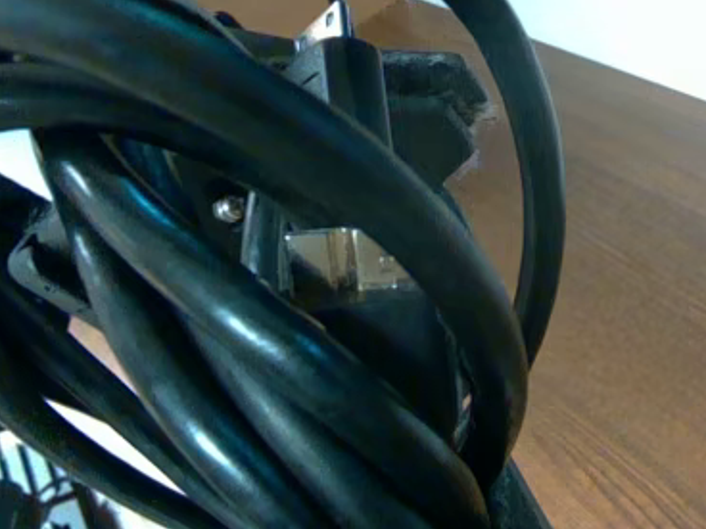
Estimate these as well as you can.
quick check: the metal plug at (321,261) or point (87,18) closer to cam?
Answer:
point (87,18)
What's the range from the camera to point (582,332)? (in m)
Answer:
approx. 0.529 meters
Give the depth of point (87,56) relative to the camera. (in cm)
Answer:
approx. 6.6 centimeters
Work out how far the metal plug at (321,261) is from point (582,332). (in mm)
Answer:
approx. 488 millimeters
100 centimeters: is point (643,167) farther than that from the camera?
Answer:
nope
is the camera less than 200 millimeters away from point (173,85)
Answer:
yep
